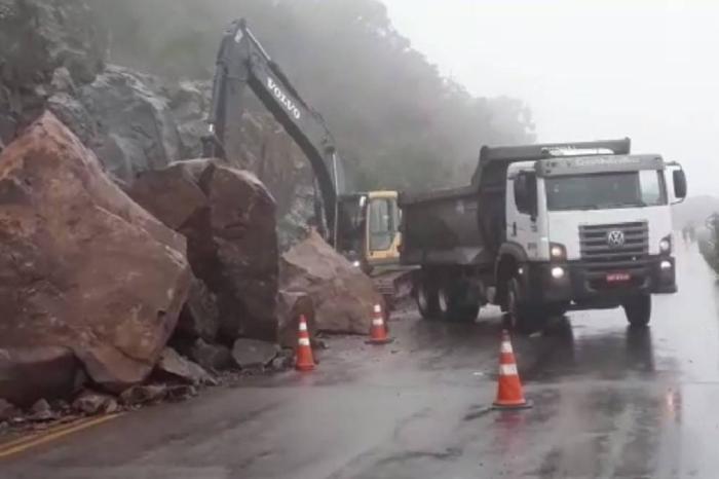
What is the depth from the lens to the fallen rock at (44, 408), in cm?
1300.8
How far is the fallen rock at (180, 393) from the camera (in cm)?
1431.2
